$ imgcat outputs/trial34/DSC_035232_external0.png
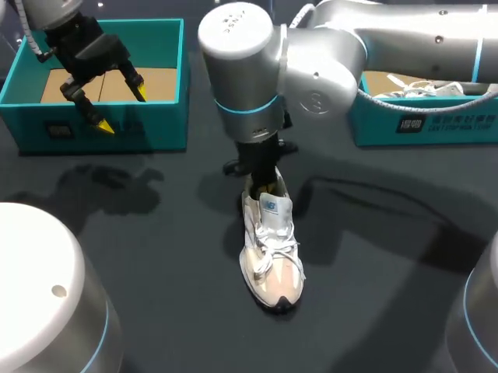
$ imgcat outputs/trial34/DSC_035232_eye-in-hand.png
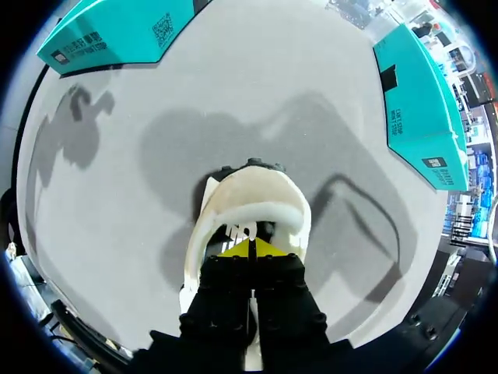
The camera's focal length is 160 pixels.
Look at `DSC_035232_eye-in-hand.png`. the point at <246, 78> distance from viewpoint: 184 mm
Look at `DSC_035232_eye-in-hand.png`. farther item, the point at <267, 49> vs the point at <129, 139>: the point at <267, 49>
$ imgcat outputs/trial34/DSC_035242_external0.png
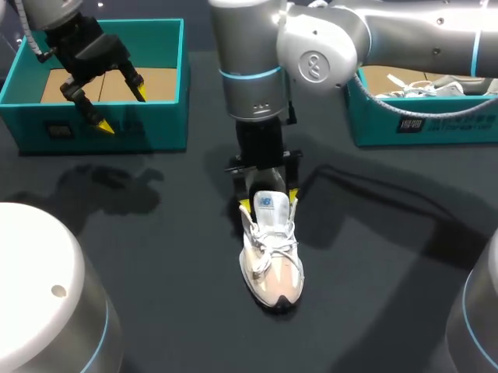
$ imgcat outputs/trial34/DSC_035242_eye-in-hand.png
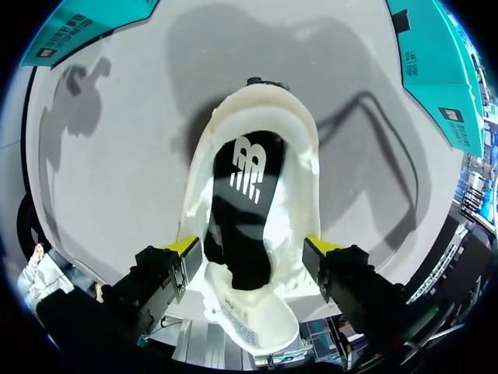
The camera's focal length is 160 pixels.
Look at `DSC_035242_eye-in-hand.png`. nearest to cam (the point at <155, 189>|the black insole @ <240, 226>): the black insole @ <240, 226>
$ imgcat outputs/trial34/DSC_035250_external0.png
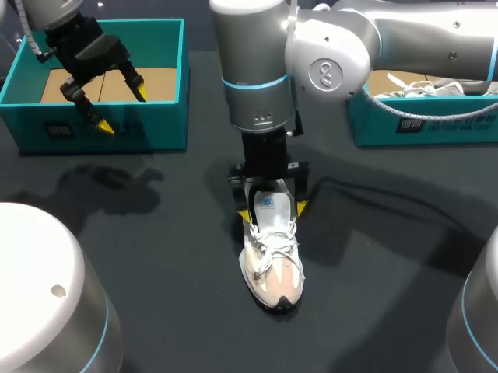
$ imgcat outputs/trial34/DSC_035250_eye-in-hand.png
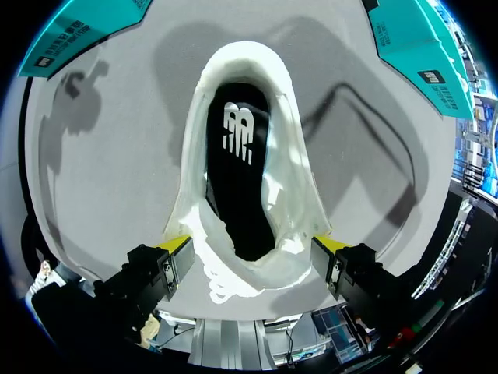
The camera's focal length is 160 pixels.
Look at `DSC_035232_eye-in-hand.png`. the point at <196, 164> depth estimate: 174 mm
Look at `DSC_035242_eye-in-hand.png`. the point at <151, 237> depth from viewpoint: 204 mm
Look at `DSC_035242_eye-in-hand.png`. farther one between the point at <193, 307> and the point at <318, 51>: the point at <193, 307>
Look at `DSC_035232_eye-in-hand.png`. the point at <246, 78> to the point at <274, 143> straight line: 92 mm
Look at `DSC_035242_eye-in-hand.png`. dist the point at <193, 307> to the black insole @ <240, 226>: 287 mm
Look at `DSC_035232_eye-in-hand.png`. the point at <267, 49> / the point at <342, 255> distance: 329 mm
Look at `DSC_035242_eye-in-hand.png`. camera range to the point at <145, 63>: 133 mm
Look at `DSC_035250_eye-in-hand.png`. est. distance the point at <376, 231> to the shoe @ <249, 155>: 310 mm
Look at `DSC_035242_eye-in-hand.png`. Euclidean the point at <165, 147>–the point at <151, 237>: 140 mm
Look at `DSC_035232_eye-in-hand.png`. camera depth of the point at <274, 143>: 187 mm
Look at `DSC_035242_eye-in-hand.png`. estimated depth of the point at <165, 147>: 169 mm
